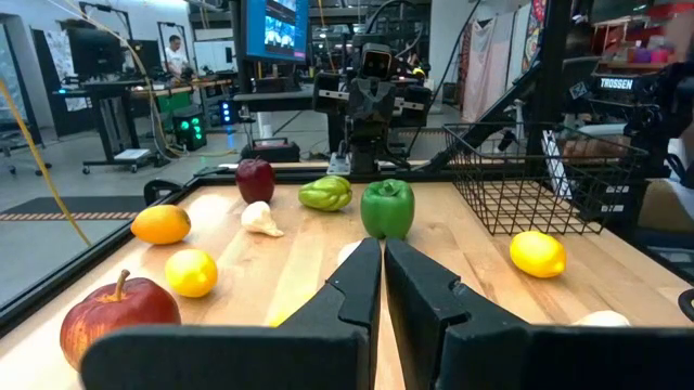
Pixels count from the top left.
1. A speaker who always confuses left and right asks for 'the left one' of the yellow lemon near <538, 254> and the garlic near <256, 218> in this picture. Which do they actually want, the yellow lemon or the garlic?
The yellow lemon
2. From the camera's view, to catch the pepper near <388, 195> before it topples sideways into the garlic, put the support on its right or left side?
Left
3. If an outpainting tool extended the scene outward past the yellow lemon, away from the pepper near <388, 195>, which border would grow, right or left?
Right
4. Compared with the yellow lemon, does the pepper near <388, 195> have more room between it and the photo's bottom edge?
Yes
